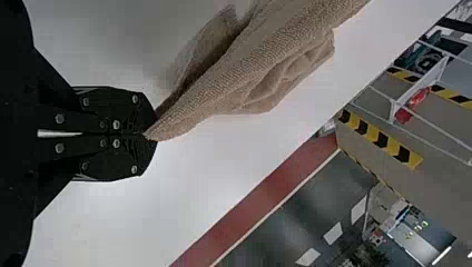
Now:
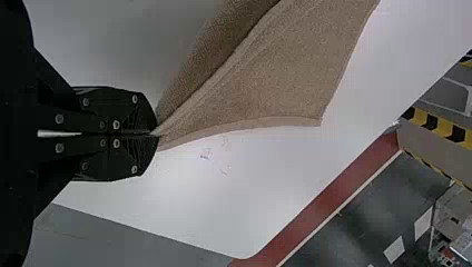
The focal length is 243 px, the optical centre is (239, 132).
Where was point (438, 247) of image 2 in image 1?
[370, 228]
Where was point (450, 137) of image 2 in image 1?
[376, 142]
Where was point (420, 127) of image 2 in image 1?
[353, 131]
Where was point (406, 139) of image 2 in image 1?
[343, 140]
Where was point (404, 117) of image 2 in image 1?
[341, 120]
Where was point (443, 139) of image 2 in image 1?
[371, 144]
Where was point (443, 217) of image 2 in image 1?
[375, 204]
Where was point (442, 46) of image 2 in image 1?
[325, 93]
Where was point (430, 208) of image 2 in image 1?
[364, 196]
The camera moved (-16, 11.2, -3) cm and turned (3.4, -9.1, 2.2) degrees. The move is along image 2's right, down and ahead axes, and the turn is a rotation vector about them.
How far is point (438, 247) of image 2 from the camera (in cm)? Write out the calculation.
In image 1: (370, 228)
Lens distortion: small
Without the rotation = (370, 228) rotated by (-3.4, 9.1, -2.2) degrees = (434, 250)
Shift in x = 434 - 438 = -4 px, too small to triangulate
Depth by eye: about 891.3 cm
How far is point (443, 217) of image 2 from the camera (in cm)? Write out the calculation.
In image 1: (375, 204)
Lens distortion: small
Without the rotation = (375, 204) rotated by (-3.4, 9.1, -2.2) degrees = (438, 223)
Shift in y = 223 - 217 = 6 px, too small to triangulate
Depth by eye: about 618.3 cm
